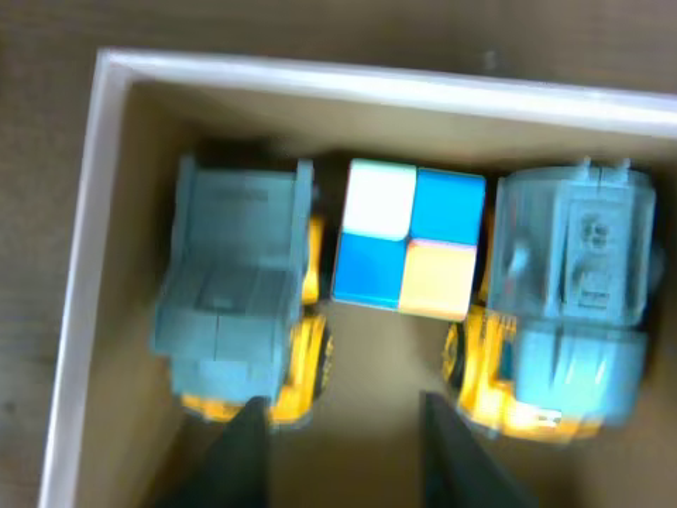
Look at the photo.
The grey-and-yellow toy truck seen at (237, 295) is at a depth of 6 inches.
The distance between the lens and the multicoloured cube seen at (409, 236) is 7 inches.
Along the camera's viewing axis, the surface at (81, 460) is 5 inches out.
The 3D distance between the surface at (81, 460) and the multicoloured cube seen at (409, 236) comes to 5 inches.
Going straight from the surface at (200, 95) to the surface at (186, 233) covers 2 inches.
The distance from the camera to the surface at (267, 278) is 6 inches.
